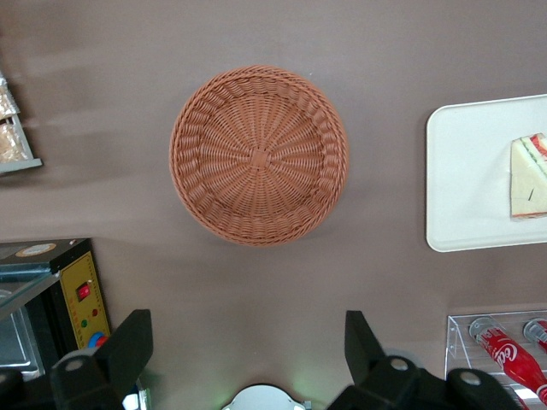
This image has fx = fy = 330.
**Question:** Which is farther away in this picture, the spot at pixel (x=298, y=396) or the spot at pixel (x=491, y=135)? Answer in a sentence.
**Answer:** The spot at pixel (x=298, y=396) is more distant.

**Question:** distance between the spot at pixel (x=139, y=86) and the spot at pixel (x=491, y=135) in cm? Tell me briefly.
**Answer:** approx 61.3 cm

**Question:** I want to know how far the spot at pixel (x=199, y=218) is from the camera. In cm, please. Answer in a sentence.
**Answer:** I'd say 57.0 cm.

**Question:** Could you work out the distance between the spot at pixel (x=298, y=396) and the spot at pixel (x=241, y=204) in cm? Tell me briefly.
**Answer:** ~45.3 cm

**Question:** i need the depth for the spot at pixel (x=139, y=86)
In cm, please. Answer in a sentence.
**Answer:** The spot at pixel (x=139, y=86) sits about 56.8 cm away.

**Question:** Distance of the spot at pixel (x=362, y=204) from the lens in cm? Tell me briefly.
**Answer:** About 61.0 cm from the camera.

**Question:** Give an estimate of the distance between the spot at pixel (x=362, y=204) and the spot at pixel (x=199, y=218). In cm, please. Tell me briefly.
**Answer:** Straight line: 29.5 cm.

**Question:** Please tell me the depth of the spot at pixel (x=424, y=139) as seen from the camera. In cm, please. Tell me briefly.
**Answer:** Roughly 57.7 cm.

